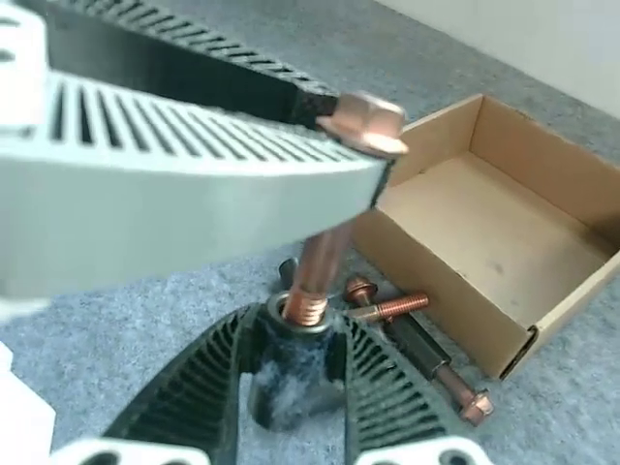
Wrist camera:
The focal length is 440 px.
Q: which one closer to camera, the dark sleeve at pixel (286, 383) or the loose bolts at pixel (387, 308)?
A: The dark sleeve
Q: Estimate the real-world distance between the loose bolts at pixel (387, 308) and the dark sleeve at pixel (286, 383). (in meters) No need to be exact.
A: Approximately 0.13 meters
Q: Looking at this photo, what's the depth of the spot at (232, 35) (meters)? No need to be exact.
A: Approximately 0.51 meters
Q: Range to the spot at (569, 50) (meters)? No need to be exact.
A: Approximately 0.42 meters
